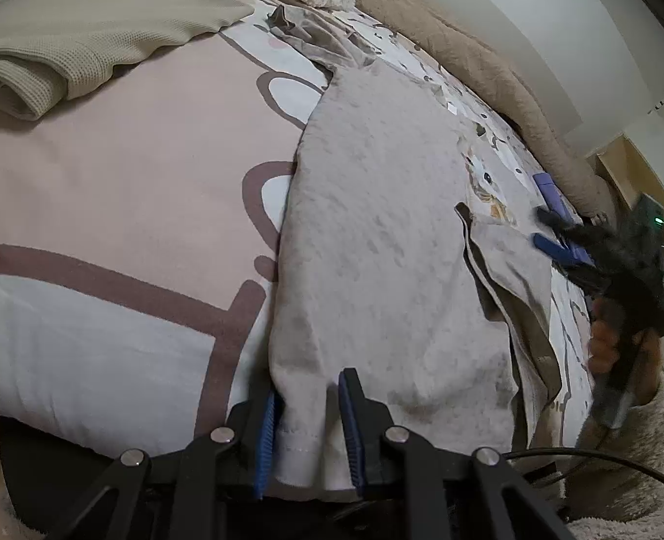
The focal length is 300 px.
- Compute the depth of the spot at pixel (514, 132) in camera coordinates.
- Somewhere near 100.5cm.
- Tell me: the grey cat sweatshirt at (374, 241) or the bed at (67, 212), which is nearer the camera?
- The bed, it seems.
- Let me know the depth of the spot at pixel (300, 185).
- Roughly 16.4cm from the viewpoint.
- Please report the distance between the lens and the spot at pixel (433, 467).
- Close to 5.8cm.
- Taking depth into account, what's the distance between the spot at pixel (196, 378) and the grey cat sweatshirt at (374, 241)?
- Estimated: 12.0cm.
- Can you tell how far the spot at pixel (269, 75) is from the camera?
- That's 23.6cm.
